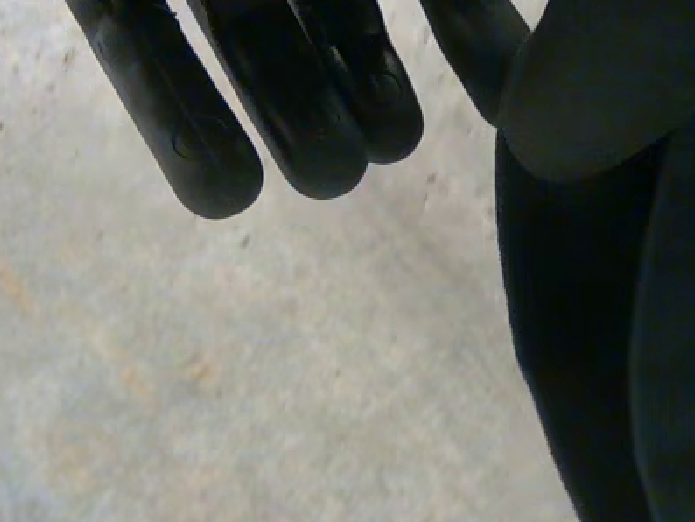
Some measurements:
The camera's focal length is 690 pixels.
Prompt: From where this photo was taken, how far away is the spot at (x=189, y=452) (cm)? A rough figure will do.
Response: 71cm

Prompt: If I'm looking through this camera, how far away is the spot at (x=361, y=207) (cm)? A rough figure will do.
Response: 77cm

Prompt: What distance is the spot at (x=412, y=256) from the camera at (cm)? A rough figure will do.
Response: 76cm

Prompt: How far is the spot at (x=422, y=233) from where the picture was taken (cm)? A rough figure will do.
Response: 77cm

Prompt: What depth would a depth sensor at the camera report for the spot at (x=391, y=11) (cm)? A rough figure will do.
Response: 80cm

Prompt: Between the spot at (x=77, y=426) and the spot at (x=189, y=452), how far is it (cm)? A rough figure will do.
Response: 11cm

